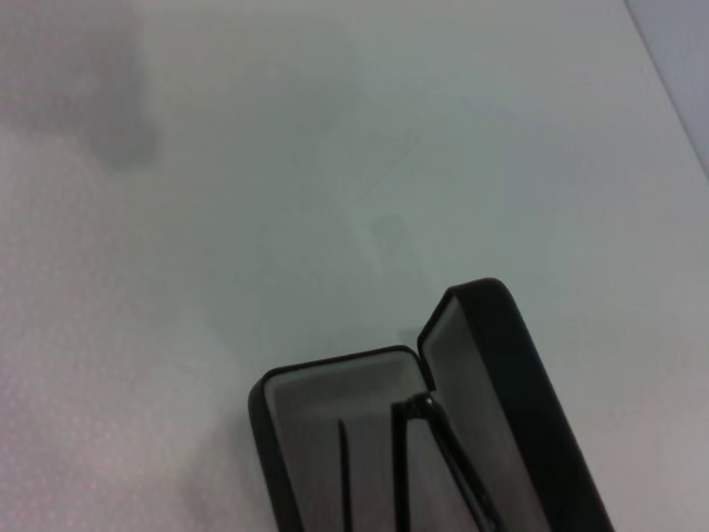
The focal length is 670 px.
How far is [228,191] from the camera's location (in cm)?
27.6

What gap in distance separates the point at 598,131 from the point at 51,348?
32.7cm

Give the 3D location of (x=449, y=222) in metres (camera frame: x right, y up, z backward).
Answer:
(0.042, 0.022, -0.321)

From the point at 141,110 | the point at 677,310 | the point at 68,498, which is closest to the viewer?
the point at 68,498

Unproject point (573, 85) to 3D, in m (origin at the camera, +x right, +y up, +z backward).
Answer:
(0.129, 0.111, -0.415)

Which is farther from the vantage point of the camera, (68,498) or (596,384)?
(596,384)

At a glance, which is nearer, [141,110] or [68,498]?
[68,498]

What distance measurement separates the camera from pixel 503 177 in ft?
1.158

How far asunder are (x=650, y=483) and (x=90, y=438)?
245mm

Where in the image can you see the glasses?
[427, 413]

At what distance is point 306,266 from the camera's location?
0.275m

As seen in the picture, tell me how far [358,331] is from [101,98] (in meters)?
0.137

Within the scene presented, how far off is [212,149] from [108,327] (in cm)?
8.9

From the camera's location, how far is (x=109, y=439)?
0.214 meters

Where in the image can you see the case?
[271, 426]

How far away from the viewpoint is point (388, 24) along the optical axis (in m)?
0.359

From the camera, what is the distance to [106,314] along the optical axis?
234mm

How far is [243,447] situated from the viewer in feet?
0.760

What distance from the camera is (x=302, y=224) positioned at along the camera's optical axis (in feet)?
0.932
